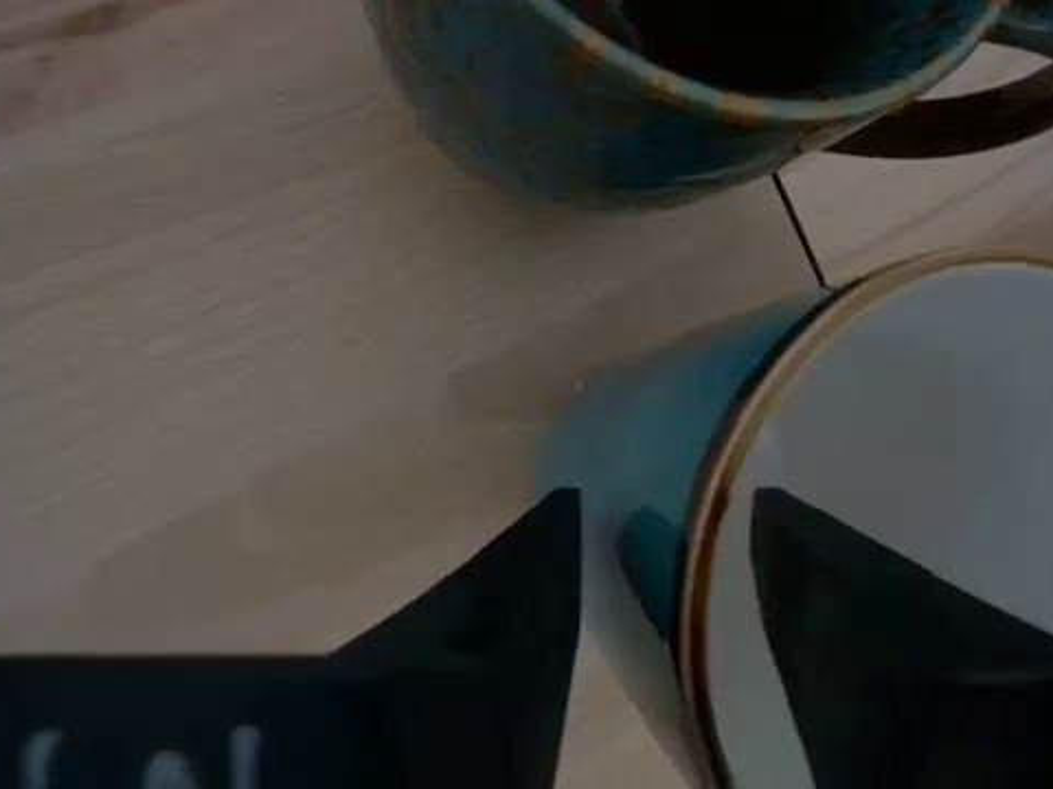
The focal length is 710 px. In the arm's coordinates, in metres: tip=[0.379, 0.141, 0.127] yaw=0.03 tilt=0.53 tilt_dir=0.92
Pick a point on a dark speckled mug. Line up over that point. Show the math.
Dark speckled mug: pixel (558, 101)
Spot straight below the gripper: (676, 524)
Error right in the picture: about -0.022 m
Error up in the picture: about 0.058 m
Picture right, in the arm's axes = (cos(yaw), sin(yaw)) = (cos(0.03), sin(0.03)) = (1.000, 0.030)
Picture up, in the arm's axes = (-sin(yaw), cos(yaw)) = (-0.030, 1.000)
Move = error right * picture right + error up * picture up = -0.022 * (1.000, 0.030) + 0.058 * (-0.030, 1.000) = (-0.024, 0.057) m
Target = tip + move = (0.379, 0.141) + (-0.024, 0.057) = (0.355, 0.198) m
Distance to move = sqrt((-0.024)^2 + 0.057^2) = 0.062 m
Already lined up (within 0.02 m)? 0.062 >= 0.02, so no
